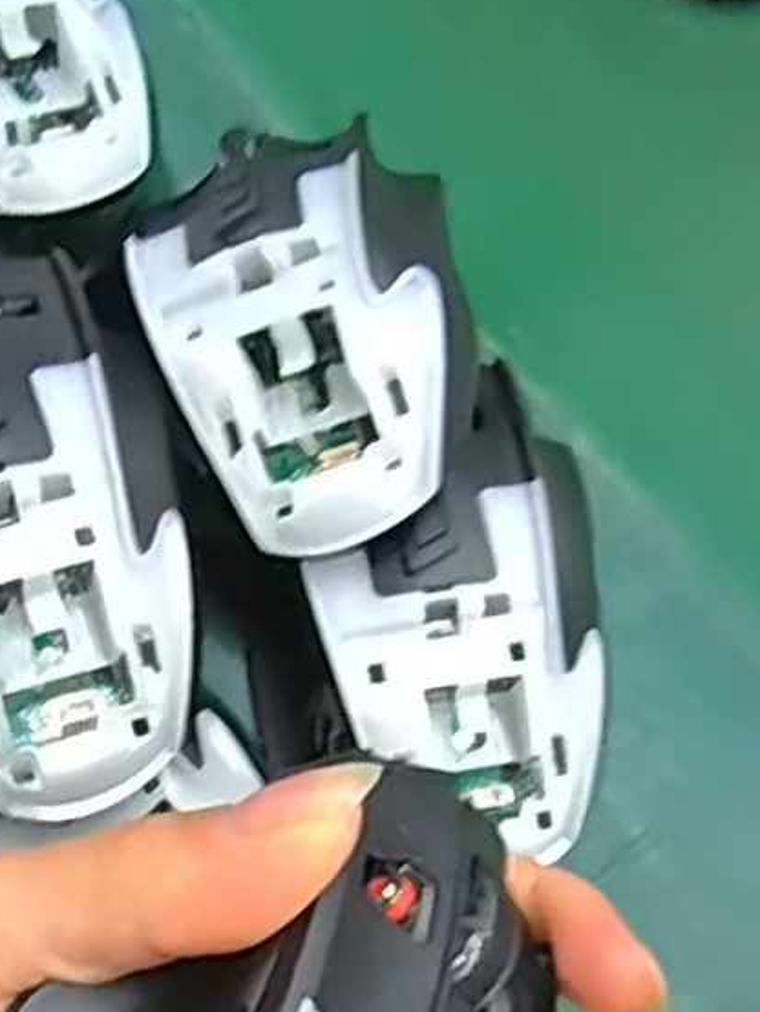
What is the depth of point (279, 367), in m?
0.242
